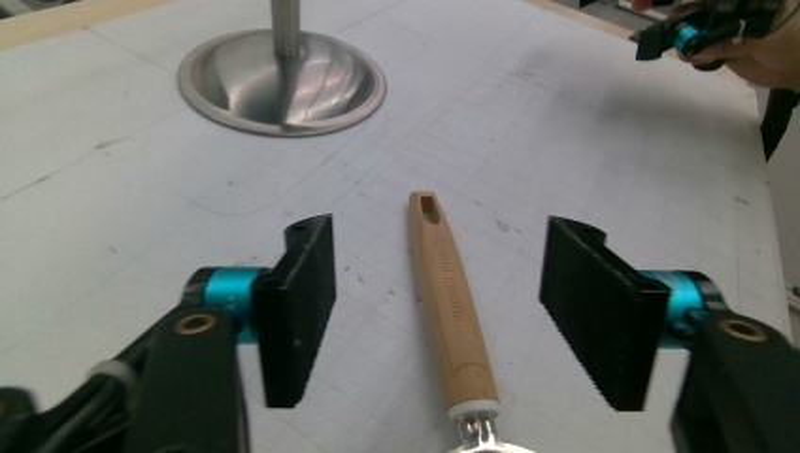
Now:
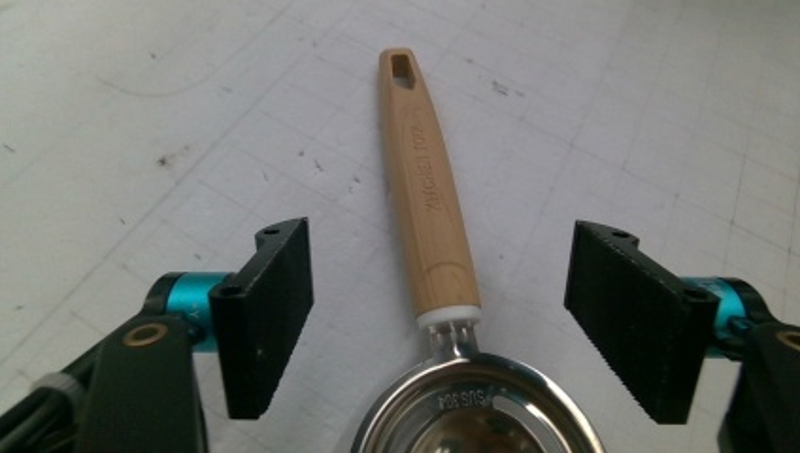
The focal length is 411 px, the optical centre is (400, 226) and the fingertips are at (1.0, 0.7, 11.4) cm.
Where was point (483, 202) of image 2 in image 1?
[494, 317]
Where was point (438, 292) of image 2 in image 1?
[466, 387]
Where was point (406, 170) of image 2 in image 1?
[436, 286]
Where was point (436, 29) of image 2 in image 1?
[451, 177]
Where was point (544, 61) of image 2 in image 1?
[535, 206]
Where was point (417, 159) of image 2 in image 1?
[445, 279]
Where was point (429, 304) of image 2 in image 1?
[459, 397]
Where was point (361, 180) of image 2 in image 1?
[395, 293]
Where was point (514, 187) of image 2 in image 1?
[517, 305]
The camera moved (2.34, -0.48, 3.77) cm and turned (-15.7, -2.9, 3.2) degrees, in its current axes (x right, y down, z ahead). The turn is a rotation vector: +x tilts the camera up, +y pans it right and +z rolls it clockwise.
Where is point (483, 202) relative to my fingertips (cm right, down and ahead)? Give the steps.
Same point in image 1: (494, 317)
Lens distortion: small
With the camera's turn undone = (494, 317) rotated by (15.7, 2.9, -3.2) degrees = (516, 197)
Shift in x = 516 - 483 = 33 px
Pixels from centre = 516 - 400 = 116 px
Depth = (focal length × move right - pixels from centre × move ahead) / shift = (411 × 2.34 - 116 × 3.77) / 33 = (961.74 - 437.32) / 33 = 524.42 / 33 = 15.9 cm
Right of the camera = (x - centre x) × depth / focal length = (483 - 400) × 15.9 / 411 = 3.2 cm
Down from the camera = (y - centre y) × depth / focal length = (202 - 226) × 15.9 / 411 = -0.9 cm
From the fingertips = (right, down, depth) - fingertips = (3.2, -0.9, 15.9) - (1.0, 0.7, 11.4) = (2.2, -1.6, 4.5) cm
Would the fingertips close on that exact spot? no
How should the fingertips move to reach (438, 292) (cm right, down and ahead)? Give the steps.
Same point in image 1: (466, 387)
Lens distortion: small
With the camera's turn undone = (466, 387) rotated by (15.7, 2.9, -3.2) degrees = (488, 264)
Shift in x = 488 - 438 = 50 px
Pixels from centre = 488 - 400 = 88 px
Depth = (focal length × move right - pixels from centre × move ahead) / shift = (411 × 2.34 - 88 × 3.77) / 50 = (961.74 - 331.76) / 50 = 629.98 / 50 = 12.6 cm
Right of the camera = (x - centre x) × depth / focal length = (438 - 400) × 12.6 / 411 = 1.2 cm
Down from the camera = (y - centre y) × depth / focal length = (292 - 226) × 12.6 / 411 = 2.0 cm
From the fingertips = (right, down, depth) - fingertips = (1.2, 2.0, 12.6) - (1.0, 0.7, 11.4) = (0.2, 1.3, 1.2) cm
Would the fingertips close on that exact spot? maybe
